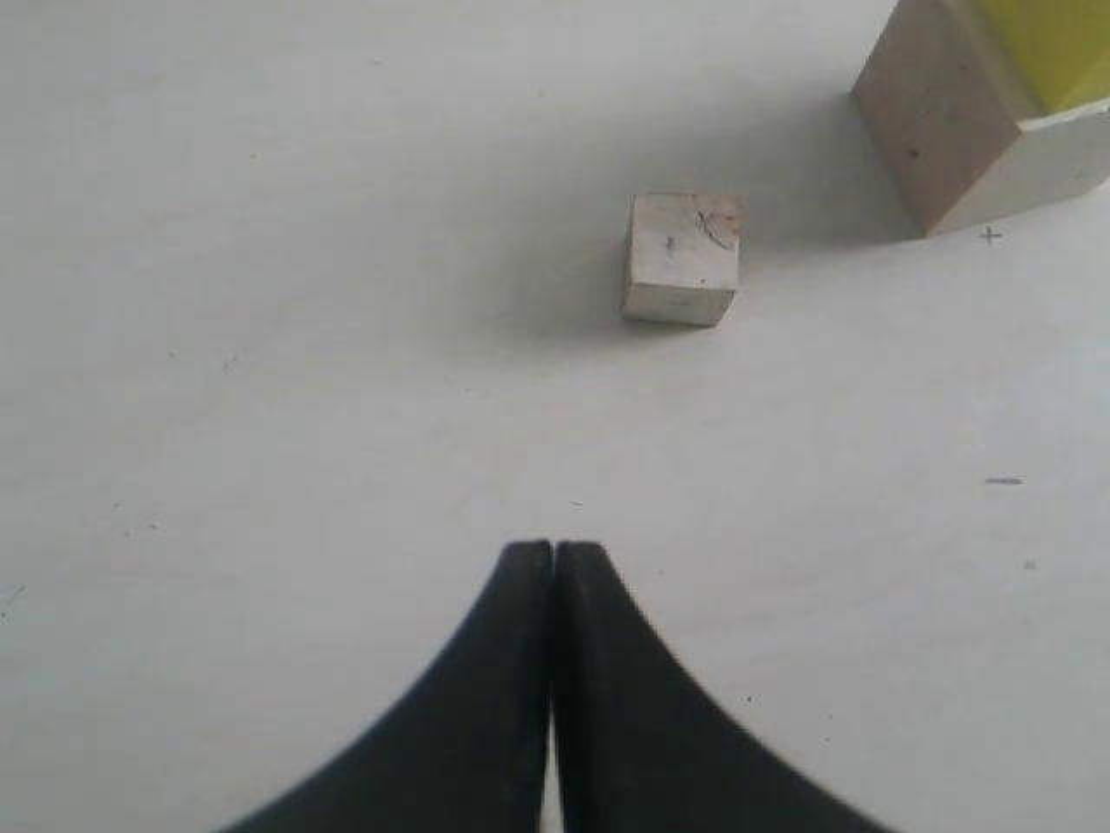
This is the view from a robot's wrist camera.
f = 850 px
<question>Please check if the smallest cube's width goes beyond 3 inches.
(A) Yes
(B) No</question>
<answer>B</answer>
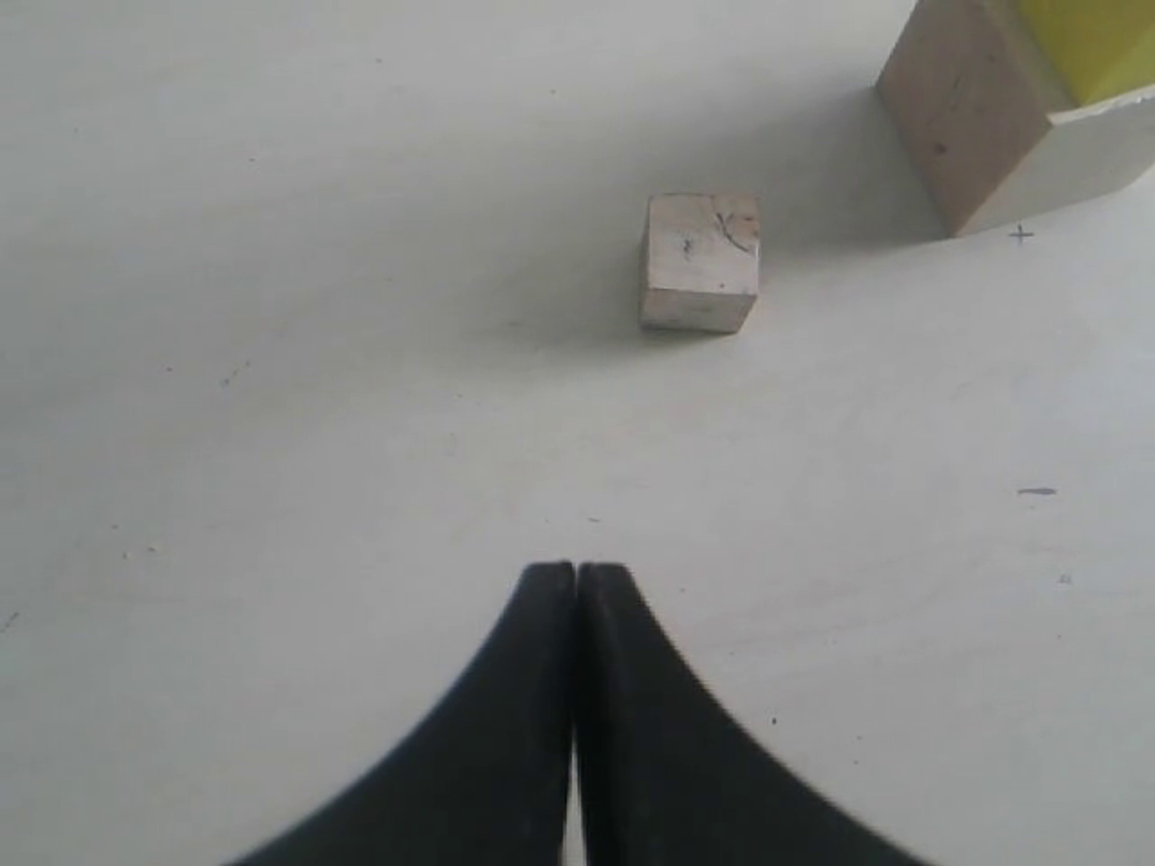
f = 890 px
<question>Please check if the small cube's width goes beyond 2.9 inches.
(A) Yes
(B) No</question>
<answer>B</answer>
